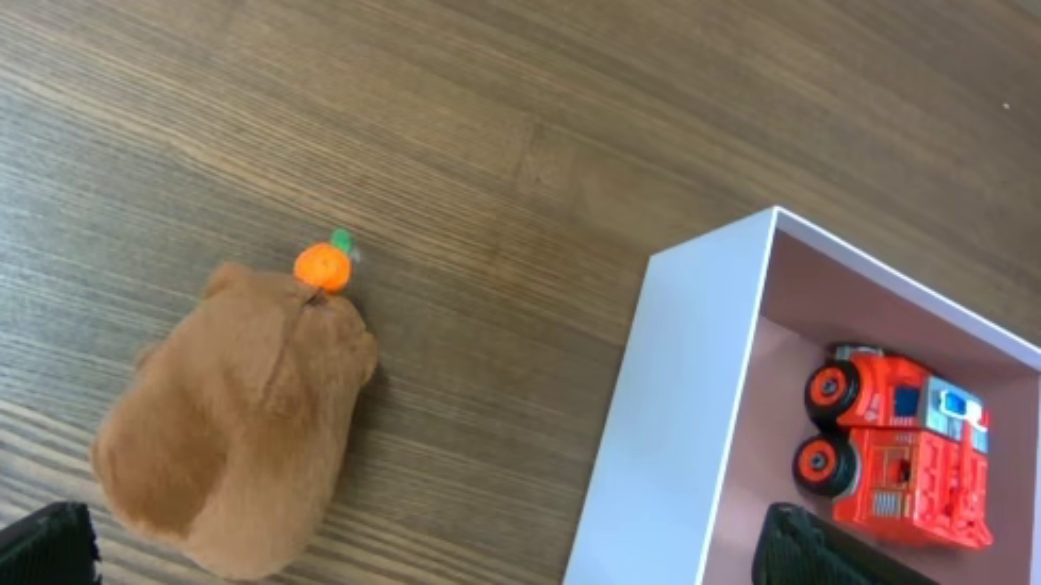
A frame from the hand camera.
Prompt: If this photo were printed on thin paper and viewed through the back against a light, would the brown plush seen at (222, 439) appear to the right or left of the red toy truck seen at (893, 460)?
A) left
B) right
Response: B

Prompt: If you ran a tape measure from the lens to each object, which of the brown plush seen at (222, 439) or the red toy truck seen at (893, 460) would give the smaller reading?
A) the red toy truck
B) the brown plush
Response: B

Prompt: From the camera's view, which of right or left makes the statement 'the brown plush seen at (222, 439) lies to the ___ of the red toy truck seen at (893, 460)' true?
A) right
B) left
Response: B

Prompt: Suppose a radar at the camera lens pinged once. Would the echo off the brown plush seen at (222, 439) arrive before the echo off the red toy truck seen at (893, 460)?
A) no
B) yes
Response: B

